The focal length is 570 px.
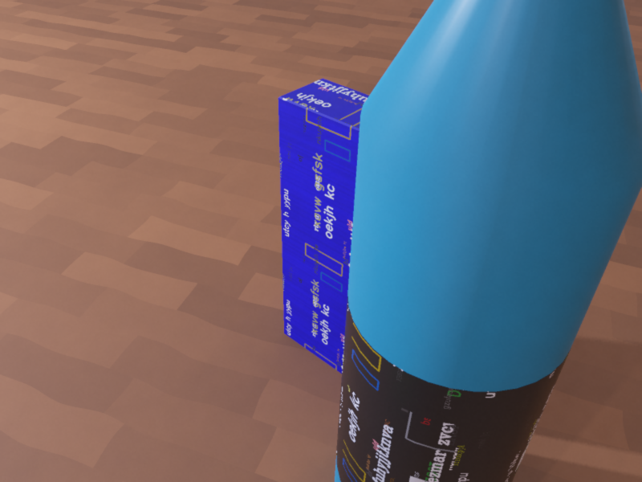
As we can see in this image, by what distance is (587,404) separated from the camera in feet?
1.23

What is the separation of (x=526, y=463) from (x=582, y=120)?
0.26 metres

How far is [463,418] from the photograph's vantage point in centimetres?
20.0

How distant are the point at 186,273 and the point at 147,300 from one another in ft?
0.13

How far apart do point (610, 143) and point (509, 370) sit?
0.08 meters

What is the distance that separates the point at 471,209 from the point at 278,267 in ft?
1.10

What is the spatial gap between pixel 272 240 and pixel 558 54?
0.38 meters

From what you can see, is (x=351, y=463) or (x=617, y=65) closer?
(x=617, y=65)

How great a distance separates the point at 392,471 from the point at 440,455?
0.091 feet

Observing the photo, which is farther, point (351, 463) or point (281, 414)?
point (281, 414)

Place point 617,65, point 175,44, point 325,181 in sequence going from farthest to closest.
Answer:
1. point 175,44
2. point 325,181
3. point 617,65

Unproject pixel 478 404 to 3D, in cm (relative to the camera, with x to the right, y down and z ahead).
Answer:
(5.4, 5.6, 19.5)

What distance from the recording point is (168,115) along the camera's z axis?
69.5cm

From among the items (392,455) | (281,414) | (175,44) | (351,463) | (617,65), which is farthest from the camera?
(175,44)

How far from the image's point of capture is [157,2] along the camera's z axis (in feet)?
3.51

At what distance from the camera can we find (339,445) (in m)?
0.28

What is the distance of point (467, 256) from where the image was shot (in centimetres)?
15.8

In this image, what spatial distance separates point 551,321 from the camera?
17.5cm

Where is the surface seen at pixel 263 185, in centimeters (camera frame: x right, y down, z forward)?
(-5.8, -5.7, 57.5)

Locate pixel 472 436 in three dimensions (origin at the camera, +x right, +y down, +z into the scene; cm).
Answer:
(5.5, 7.2, 20.7)

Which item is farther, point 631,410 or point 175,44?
point 175,44

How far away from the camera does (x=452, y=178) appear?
0.15 m

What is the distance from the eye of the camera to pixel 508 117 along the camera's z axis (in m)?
0.14
